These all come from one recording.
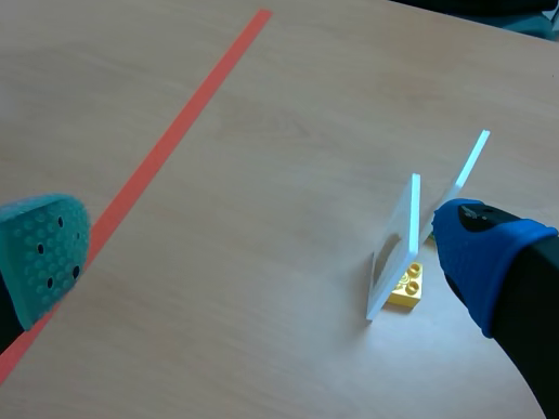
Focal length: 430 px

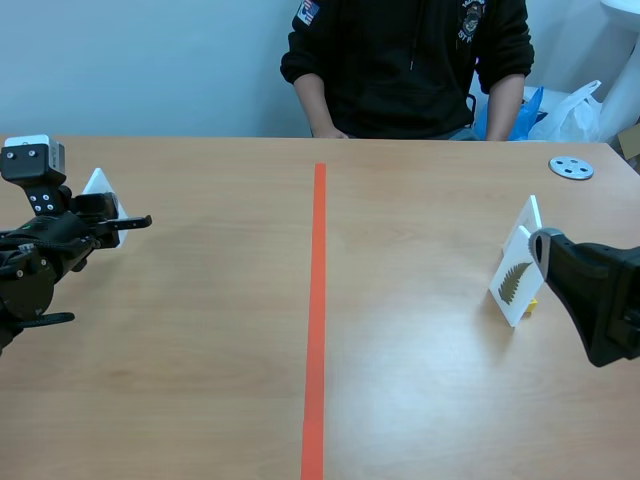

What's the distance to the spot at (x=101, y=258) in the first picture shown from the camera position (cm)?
~37.0 centimetres

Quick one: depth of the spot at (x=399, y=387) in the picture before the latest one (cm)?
~31.8 centimetres

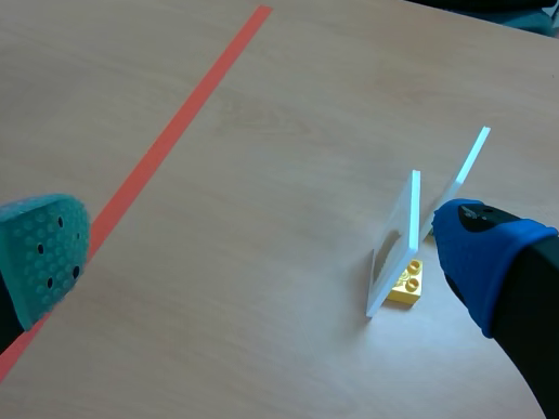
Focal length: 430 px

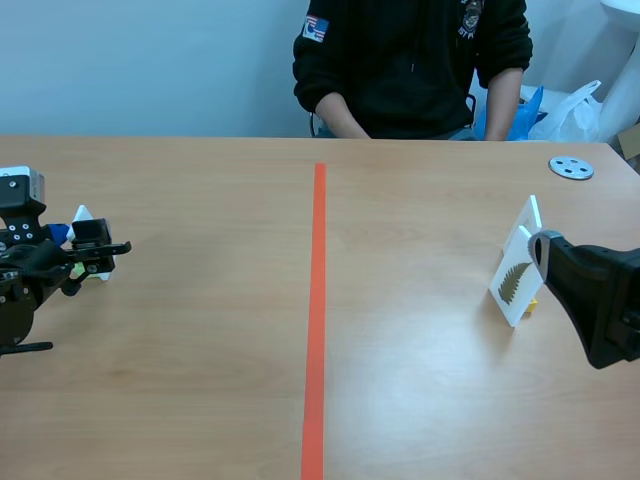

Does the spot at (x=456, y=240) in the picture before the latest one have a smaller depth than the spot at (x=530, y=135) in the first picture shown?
yes

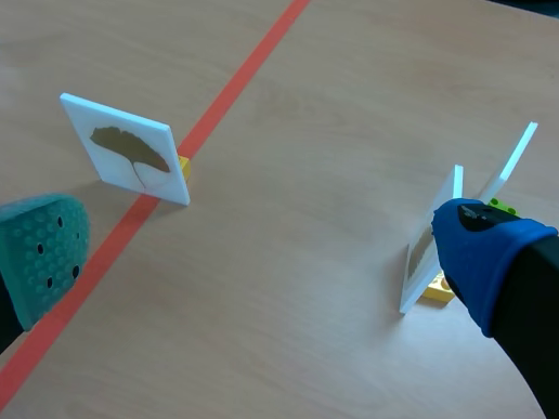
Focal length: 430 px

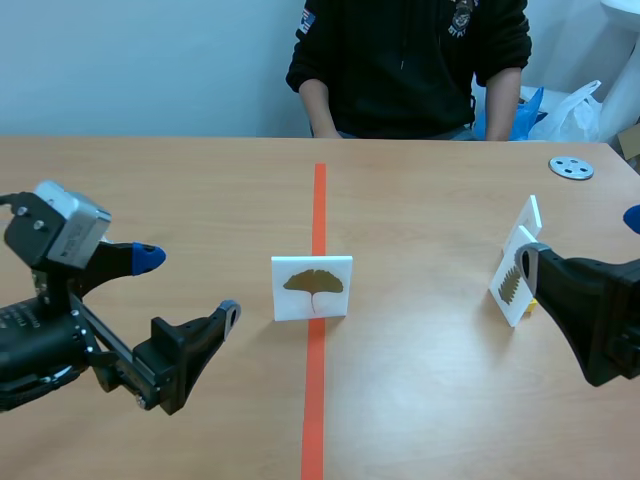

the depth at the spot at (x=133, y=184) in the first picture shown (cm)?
~41.3 centimetres

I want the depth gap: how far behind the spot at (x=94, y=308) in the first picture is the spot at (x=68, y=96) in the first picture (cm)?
~13.0 centimetres

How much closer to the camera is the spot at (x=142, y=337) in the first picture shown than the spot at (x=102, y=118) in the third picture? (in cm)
12.0 centimetres

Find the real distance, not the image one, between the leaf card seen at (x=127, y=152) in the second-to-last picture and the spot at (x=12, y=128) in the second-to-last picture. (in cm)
~18.5 centimetres

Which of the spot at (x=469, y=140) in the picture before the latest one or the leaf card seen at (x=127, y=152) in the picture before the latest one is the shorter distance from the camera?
the leaf card seen at (x=127, y=152) in the picture before the latest one

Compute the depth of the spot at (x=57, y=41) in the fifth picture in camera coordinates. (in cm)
~51.9 centimetres

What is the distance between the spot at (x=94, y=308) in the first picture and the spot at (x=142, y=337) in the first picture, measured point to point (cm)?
~4.8 centimetres

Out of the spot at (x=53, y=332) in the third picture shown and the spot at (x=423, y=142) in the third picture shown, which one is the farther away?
the spot at (x=423, y=142) in the third picture shown

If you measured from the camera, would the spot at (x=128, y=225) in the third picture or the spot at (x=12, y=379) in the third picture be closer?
the spot at (x=12, y=379) in the third picture

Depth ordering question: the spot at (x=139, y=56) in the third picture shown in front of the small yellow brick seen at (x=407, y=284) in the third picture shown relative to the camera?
no

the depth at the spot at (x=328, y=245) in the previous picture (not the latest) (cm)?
~37.1 centimetres

